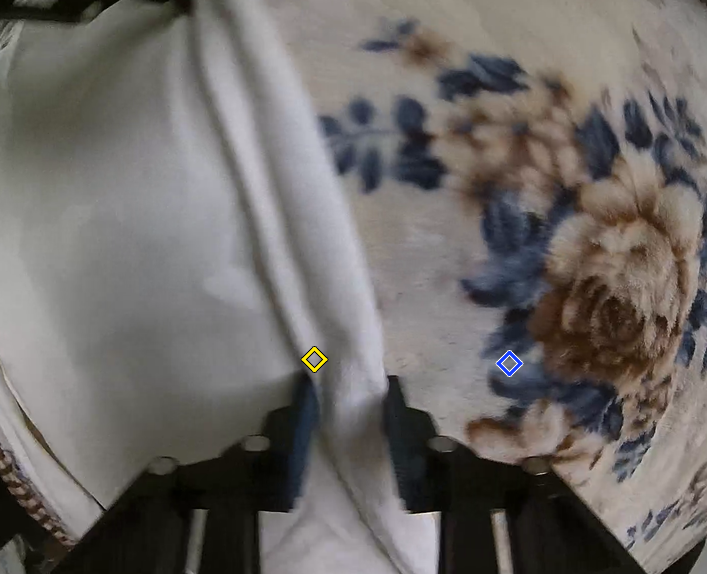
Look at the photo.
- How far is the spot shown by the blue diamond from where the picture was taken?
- 3.7 in
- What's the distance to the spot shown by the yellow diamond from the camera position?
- 3.9 in
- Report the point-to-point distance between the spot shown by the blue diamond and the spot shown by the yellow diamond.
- 2.6 in
